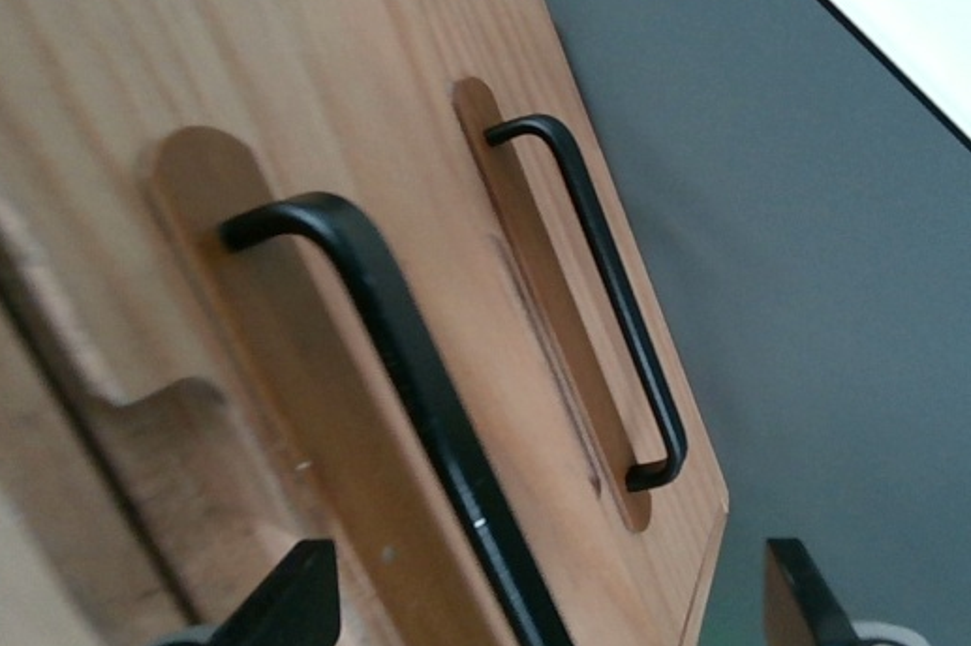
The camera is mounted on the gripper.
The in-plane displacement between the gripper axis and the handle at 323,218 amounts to 0.044m left and 0.071m up.
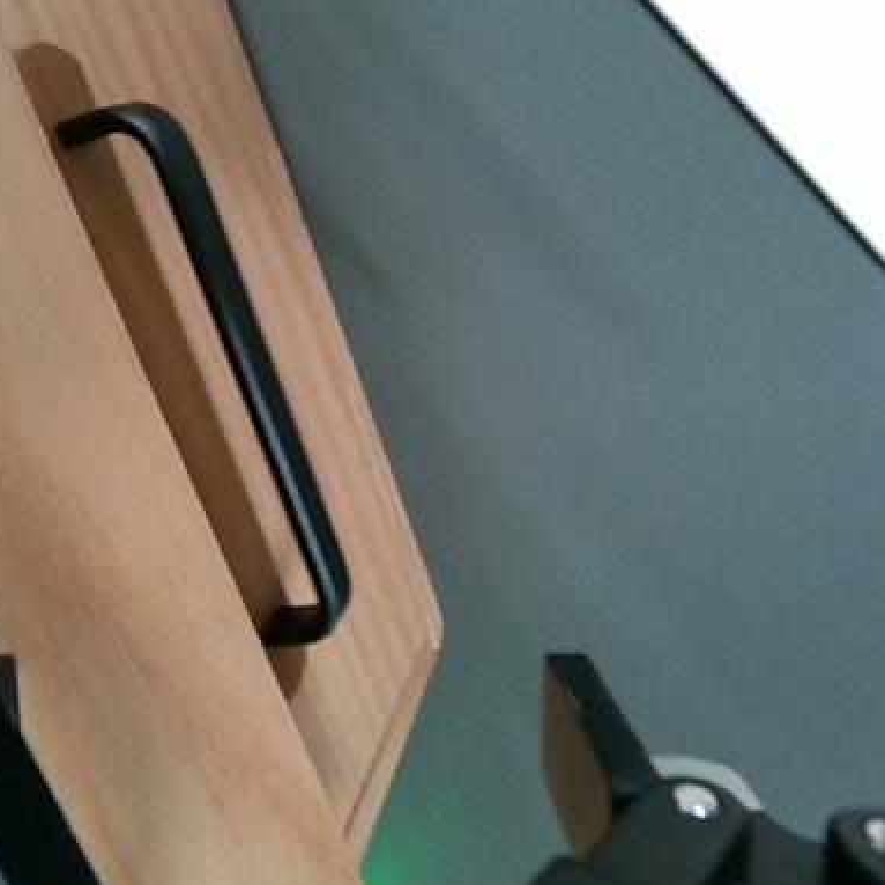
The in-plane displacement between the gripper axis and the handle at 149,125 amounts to 0.036m left and 0.104m up.
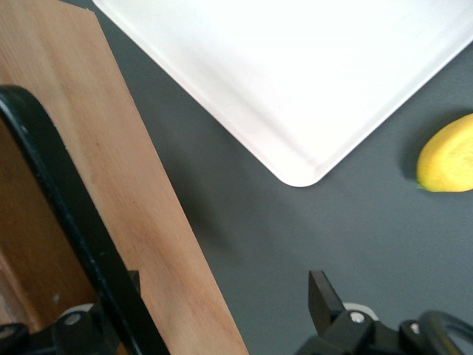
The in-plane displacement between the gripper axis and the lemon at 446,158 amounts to 0.198m right and 0.057m up.
